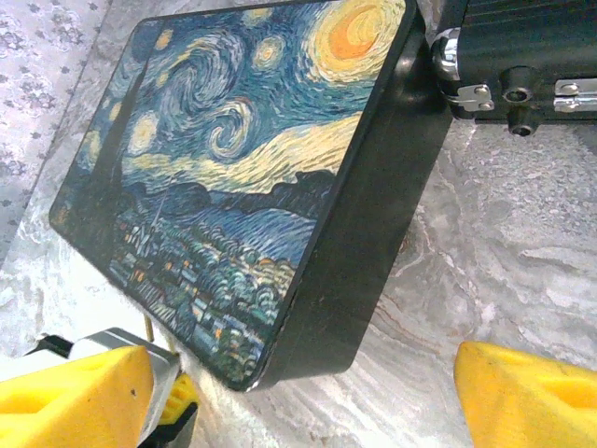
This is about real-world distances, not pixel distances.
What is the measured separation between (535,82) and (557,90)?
0.50 inches

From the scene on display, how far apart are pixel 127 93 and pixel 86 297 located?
0.231 metres

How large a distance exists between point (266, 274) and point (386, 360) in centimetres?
9.5

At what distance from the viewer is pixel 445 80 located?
16.3 cm

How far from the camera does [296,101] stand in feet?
0.532

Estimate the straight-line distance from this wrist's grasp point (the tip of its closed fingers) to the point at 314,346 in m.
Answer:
0.073

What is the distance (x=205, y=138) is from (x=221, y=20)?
79 mm

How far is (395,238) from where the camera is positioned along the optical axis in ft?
0.651

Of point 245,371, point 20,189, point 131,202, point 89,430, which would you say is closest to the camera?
point 89,430

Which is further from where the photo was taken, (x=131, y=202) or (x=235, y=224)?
(x=131, y=202)

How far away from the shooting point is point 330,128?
0.148m

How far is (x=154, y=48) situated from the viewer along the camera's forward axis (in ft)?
0.833

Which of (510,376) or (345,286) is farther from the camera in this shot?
(345,286)

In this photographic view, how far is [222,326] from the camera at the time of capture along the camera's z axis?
151 mm

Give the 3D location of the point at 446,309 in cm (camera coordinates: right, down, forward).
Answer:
(7.5, 4.4, 18.6)

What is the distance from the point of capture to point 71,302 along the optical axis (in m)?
0.393

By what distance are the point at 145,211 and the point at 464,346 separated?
0.177m

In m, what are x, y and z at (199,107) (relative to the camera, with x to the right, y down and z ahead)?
(-0.057, -0.064, 0.203)

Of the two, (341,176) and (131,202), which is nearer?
(341,176)

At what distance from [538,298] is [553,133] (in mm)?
82

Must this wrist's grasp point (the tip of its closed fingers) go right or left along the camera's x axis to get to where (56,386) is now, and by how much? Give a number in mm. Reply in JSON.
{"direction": "left", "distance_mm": 49}

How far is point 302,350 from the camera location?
155 mm

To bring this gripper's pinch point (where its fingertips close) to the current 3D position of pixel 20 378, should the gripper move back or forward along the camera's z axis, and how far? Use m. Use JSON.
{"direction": "back", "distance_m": 0.020}

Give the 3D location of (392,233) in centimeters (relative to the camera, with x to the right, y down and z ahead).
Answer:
(4.8, 0.5, 19.1)

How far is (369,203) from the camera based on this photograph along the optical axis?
160 mm

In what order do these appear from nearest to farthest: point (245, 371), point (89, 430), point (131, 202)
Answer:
point (89, 430) → point (245, 371) → point (131, 202)

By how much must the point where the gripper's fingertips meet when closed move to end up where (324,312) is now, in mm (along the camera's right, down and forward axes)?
(9, 3, 65)
